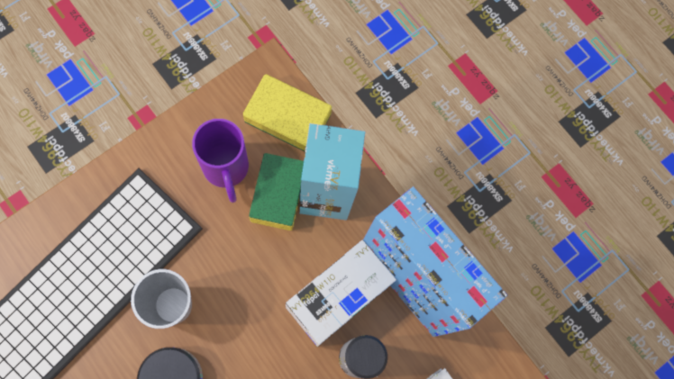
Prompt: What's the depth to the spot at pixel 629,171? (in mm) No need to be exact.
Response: Depth: 1903 millimetres.

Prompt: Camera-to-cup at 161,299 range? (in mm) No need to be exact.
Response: About 1038 millimetres.

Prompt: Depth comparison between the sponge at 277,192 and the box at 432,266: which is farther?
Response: I'd go with the sponge.

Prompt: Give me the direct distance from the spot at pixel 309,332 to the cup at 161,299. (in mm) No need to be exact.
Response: Around 225 millimetres, point to point.

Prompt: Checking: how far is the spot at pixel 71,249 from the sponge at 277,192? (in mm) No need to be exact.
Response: Looks like 300 millimetres.

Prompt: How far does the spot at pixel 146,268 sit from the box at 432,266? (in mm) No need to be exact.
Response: I get 420 millimetres.

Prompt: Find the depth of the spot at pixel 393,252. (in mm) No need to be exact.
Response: I'd estimate 904 millimetres.

